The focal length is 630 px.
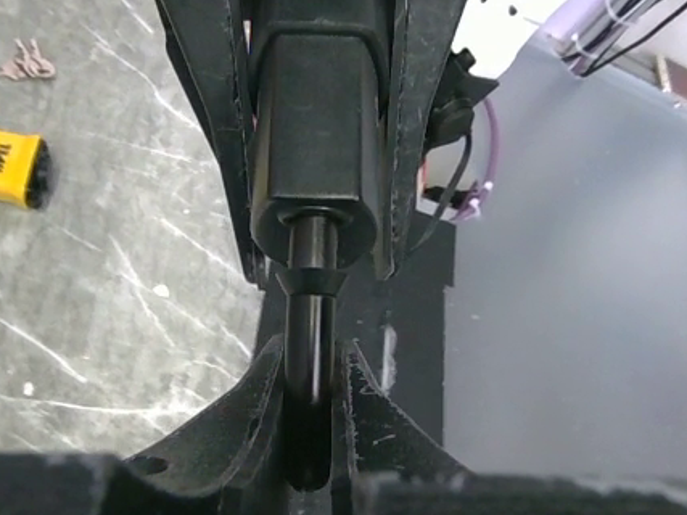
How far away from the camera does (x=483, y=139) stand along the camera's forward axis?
652mm

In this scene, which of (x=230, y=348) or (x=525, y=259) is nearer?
(x=230, y=348)

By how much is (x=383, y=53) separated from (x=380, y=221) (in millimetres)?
32

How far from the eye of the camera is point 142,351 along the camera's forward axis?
0.419 meters

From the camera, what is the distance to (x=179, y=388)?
1.370 feet

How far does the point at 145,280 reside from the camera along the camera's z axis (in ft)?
1.452

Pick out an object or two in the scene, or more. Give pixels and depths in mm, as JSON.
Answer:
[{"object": "yellow padlock", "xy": [5, 166], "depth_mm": 411}, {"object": "black padlock", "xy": [316, 98], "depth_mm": 110}]

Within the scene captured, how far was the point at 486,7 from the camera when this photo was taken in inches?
16.73

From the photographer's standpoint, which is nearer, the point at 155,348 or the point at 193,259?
the point at 155,348

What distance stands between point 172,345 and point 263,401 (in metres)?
0.345

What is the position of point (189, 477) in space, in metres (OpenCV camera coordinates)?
(-0.018, 0.025, 0.071)

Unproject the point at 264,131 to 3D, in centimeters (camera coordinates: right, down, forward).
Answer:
(-1.4, -2.2, 11.0)

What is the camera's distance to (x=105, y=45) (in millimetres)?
520

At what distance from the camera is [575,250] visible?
2.071 ft

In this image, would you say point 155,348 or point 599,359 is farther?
point 599,359

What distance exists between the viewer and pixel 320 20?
0.368ft

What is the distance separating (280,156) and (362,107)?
0.017 m

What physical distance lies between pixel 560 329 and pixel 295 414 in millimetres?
510
